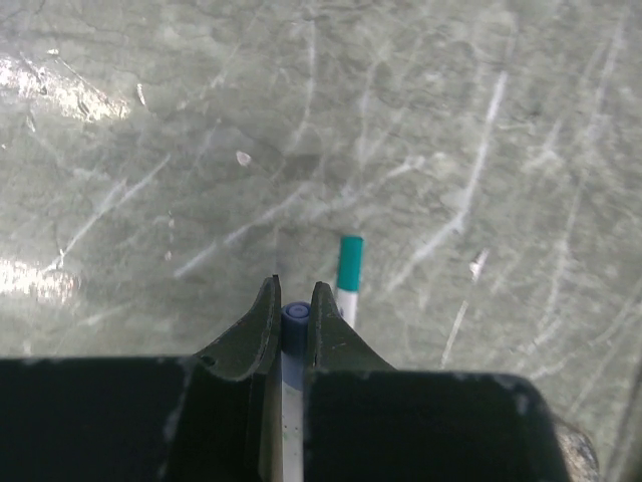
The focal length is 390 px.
(1) Depth to the surface at column 178, row 23, please. Measure in centimetres. Round it. Spell it out.
Solution: seventeen centimetres
(2) Check: the surface at column 531, row 163 nearer than 70 centimetres to camera?
Solution: yep
(3) What is the distance between the surface at column 178, row 23 and the surface at column 391, row 141, measured point to point, in centimetres? Round it. Spell it out.
Solution: twelve centimetres
